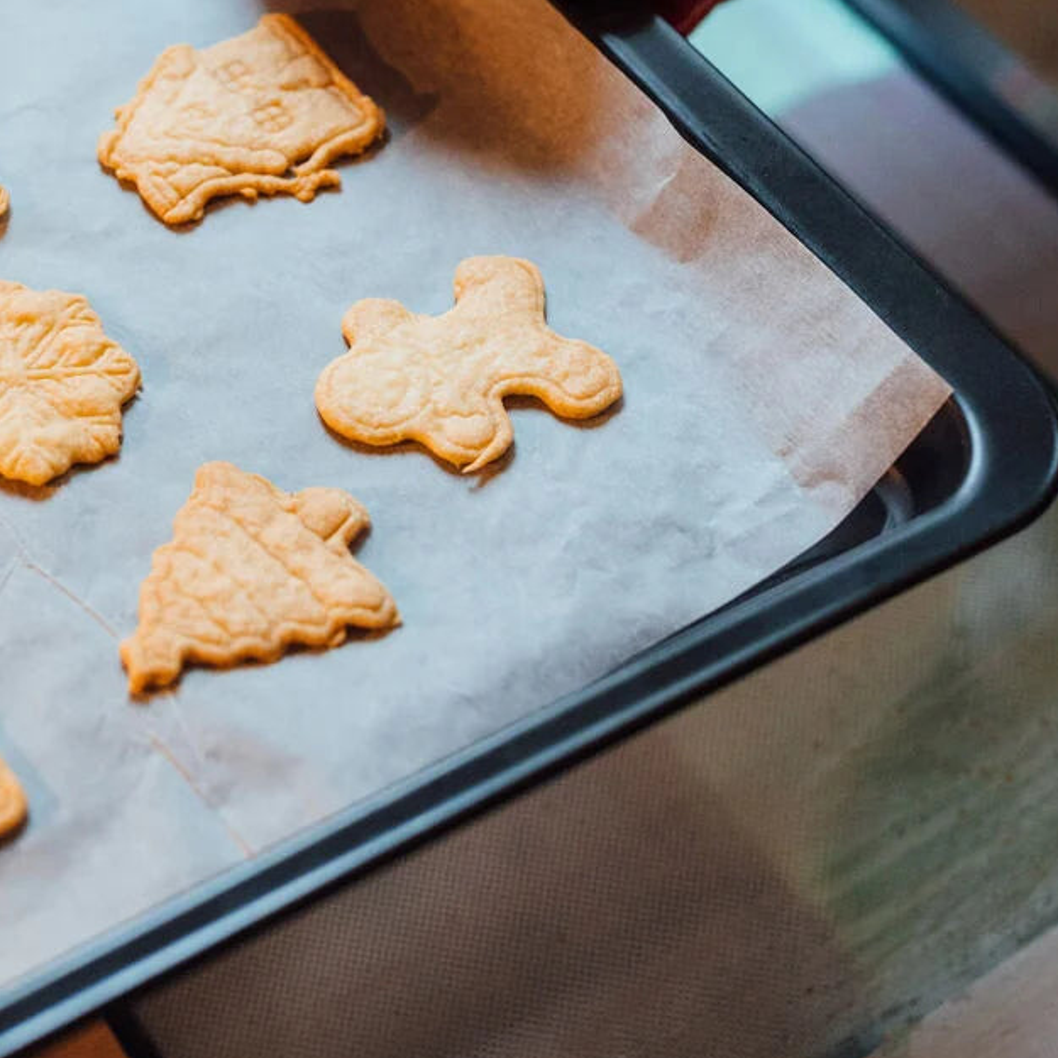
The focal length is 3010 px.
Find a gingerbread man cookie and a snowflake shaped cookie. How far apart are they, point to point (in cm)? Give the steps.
Gingerbread man cookie: at (459, 369), depth ≈ 65.3 cm
Snowflake shaped cookie: at (12, 383), depth ≈ 64.9 cm
Difference across the image ≈ 9.7 cm
Depth difference = 65.3 - 64.9 = 0.4 cm
Distance = sqrt(difference across the image^2 + depth difference^2) = sqrt(9.7^2 + 0.4^2) = 9.7 cm
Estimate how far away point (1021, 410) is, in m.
0.612
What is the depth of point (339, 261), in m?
0.686
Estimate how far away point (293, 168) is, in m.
0.701
